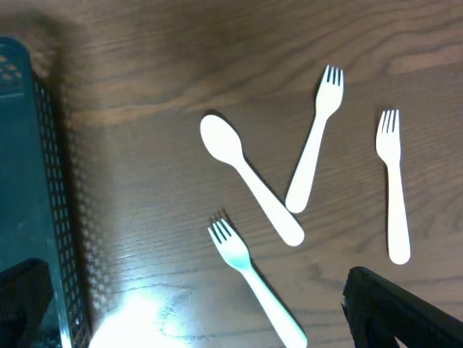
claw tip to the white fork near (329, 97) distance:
0.29 m
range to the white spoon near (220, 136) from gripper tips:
0.23 m
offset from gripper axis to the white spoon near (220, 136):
right 0.02 m, down 0.03 m
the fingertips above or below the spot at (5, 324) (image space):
above
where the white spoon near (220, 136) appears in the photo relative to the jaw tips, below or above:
above
